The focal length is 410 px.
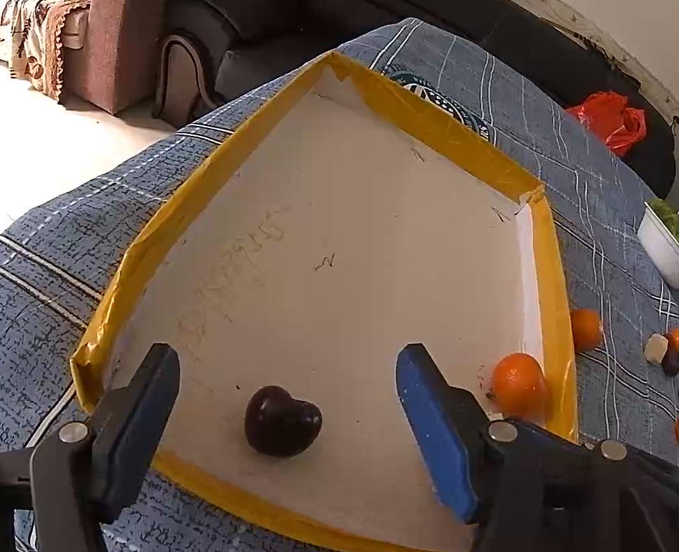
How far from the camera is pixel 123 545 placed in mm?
106

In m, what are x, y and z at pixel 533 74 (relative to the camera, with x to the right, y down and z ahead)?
(0.771, -0.740, 1.289)

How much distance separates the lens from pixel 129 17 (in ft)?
3.108

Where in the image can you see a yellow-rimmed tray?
[551, 262]

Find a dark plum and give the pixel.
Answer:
[281,419]

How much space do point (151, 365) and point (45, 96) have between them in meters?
1.709

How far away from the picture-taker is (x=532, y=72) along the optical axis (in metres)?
1.286

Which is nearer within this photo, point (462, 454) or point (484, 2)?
point (462, 454)

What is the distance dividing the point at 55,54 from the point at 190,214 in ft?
4.880

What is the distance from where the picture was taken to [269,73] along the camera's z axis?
109.6 cm

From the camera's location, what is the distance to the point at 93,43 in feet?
3.346

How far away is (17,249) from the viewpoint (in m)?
0.152

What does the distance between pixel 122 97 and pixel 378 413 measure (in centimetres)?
145.5

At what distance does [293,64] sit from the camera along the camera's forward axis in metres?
1.150

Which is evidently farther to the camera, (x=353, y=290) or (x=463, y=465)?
(x=353, y=290)

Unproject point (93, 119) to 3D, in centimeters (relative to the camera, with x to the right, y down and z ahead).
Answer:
(-89.4, -56.7, 120.6)

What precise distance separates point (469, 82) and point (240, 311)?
21.56 inches

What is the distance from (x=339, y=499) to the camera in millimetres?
153

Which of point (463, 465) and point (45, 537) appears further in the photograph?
point (463, 465)
